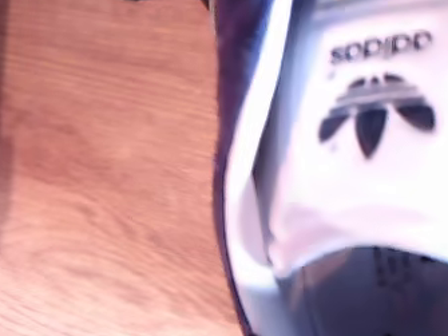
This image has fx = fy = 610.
What's the as-the-crow-flies distance from point (337,160) to point (72,67) (mm)? Digits only.
139
Check which of point (337,160) and point (178,256) is farther from the camera.
point (178,256)
How far is point (76,113) from where the picture was taken (mm)? Digits only.
217
